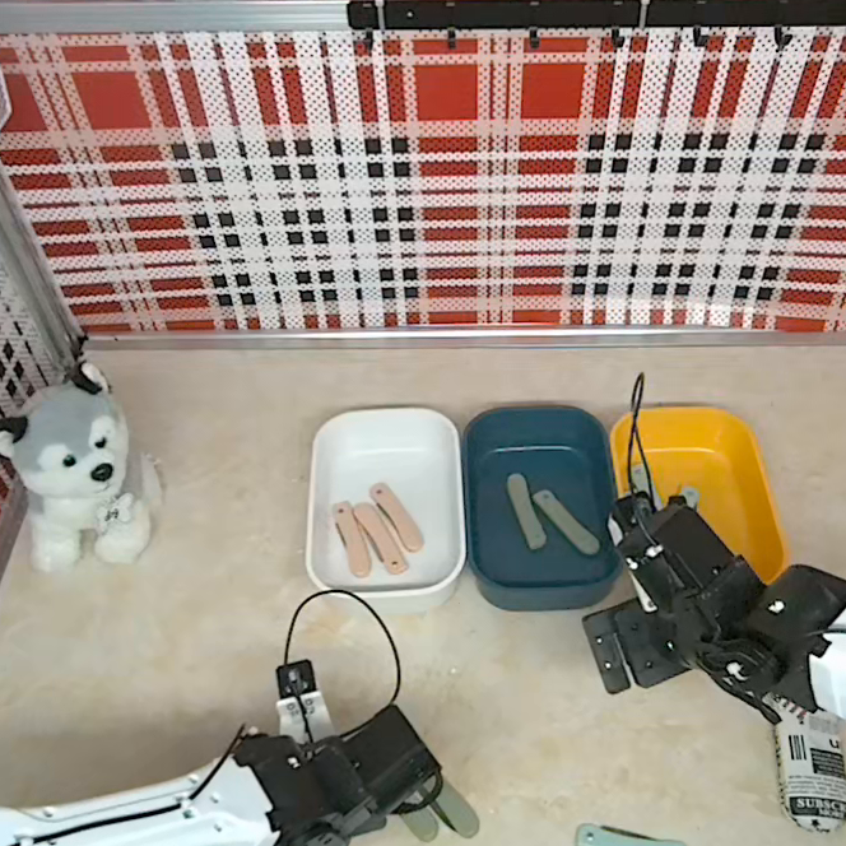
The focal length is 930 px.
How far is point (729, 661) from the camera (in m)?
0.599
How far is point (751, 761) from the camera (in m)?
0.886
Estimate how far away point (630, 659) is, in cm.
75.1
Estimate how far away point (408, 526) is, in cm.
106.0
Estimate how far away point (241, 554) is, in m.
1.026
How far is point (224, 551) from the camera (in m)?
1.034
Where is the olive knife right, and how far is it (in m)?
(585, 540), 1.032 m
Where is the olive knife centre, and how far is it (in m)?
(519, 488), 1.076 m
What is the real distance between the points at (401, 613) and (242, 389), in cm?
39.9
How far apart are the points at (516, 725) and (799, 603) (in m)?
0.387
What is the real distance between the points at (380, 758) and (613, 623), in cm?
21.8
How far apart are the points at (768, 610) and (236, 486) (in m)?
0.687
